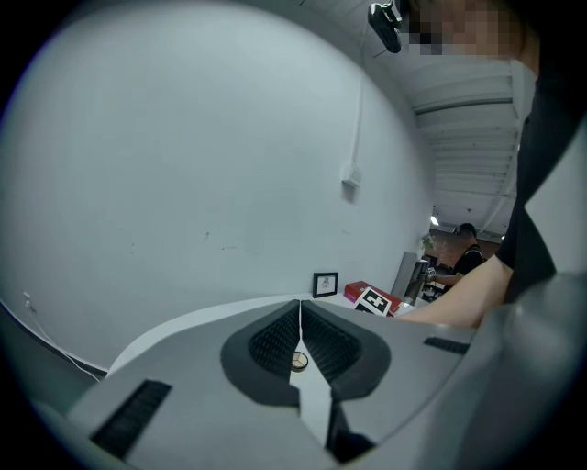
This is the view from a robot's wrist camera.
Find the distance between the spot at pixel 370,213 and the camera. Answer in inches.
It's roughly 28.8in from the lens.

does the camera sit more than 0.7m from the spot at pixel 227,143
No.

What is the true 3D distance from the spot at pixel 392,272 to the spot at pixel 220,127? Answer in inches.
About 57.5in apart.

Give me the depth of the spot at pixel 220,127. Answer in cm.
Its depth is about 33.3cm.

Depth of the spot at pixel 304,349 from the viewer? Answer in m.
Estimated at 0.305m.

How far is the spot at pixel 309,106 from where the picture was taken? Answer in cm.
Somewhere near 44.5cm.

